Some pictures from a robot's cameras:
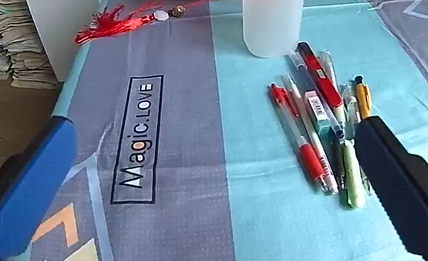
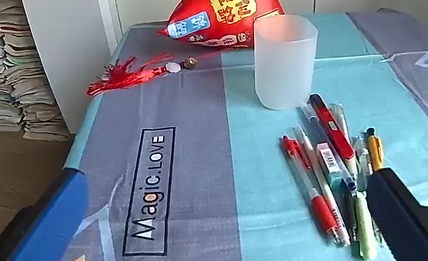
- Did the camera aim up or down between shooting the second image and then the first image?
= down
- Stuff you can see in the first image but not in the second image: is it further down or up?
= down
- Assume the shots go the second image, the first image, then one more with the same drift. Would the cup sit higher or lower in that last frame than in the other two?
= higher
